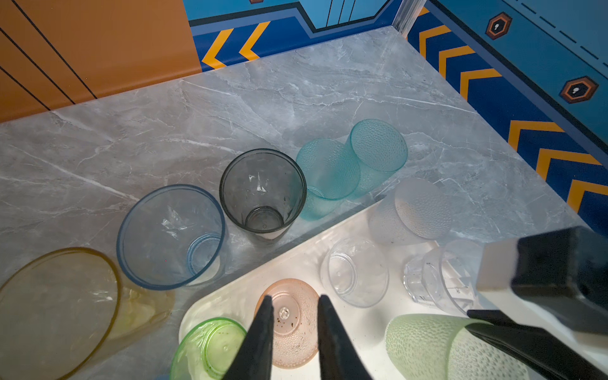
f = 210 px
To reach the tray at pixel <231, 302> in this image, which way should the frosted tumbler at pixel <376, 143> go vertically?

down

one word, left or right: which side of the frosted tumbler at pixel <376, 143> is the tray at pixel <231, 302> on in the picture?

left

